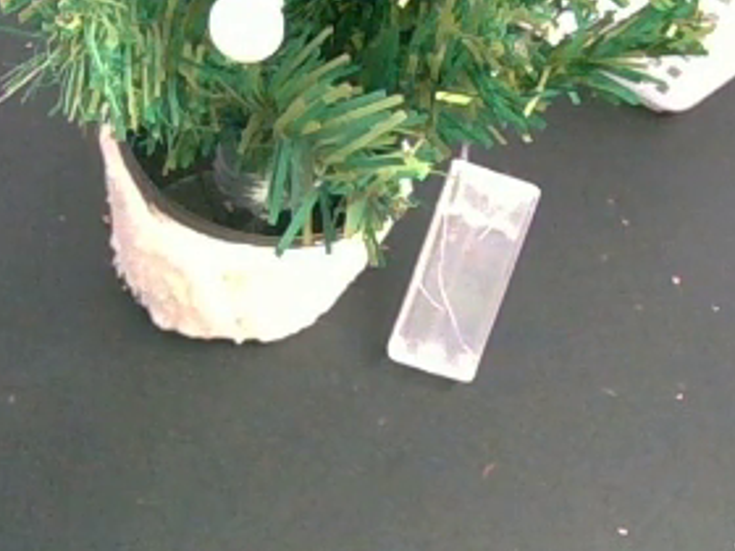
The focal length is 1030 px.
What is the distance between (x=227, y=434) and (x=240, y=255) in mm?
69

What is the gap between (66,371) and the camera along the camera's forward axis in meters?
0.35

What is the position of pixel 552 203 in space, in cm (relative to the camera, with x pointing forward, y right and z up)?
(45.9, 8.3, 3.2)

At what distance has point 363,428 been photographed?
0.37 metres

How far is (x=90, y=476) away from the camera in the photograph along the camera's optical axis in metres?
0.33

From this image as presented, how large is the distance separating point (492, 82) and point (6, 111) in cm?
24.7

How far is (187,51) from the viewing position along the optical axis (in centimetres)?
24.4

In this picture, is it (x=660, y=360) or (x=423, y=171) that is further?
(x=660, y=360)

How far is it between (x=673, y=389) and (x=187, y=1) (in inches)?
10.40

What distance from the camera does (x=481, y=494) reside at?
0.36m

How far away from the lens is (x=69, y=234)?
383 mm

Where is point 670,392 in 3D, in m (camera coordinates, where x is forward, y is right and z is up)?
(0.414, 0.123, -0.047)

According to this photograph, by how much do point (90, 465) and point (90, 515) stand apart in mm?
17

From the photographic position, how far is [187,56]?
24.0 centimetres

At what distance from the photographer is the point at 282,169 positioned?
0.24 meters

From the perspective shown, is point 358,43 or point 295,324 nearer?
point 358,43

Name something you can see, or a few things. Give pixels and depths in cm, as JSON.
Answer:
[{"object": "pale tag", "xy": [465, 271], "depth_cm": 37.4}, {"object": "white ball", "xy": [248, 24], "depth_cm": 21.3}]
